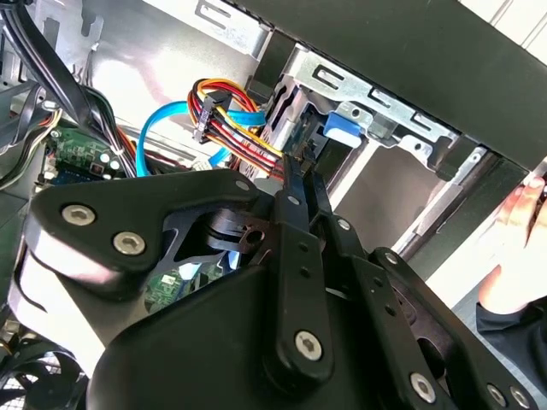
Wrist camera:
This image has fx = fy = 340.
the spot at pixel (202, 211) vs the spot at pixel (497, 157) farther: the spot at pixel (497, 157)
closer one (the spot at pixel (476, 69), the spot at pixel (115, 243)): the spot at pixel (115, 243)
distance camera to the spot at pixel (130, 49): 269 mm
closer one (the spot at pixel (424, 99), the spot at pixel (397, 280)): the spot at pixel (397, 280)
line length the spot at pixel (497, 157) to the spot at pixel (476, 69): 44 mm
